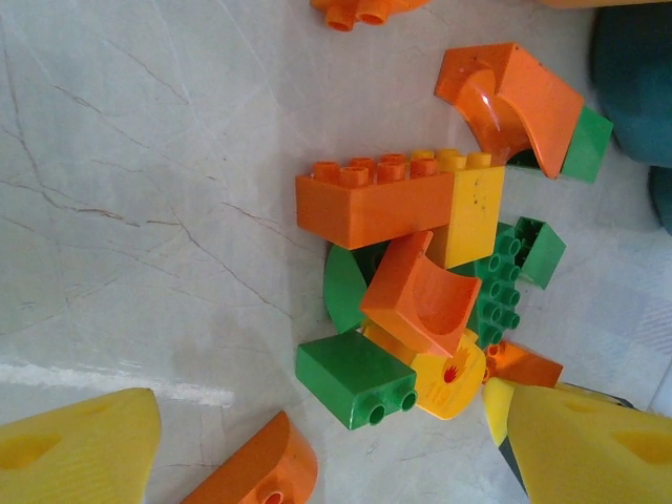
[request] Give me the width of the green brick located at <356, 379>, please. Use centimetres.
[reply] My estimate is 4.2 centimeters.
[request] I'd like the distance from the camera to the orange long brick located at <368, 205>. Use centimetres.
[reply] I'd say 12.9 centimeters.
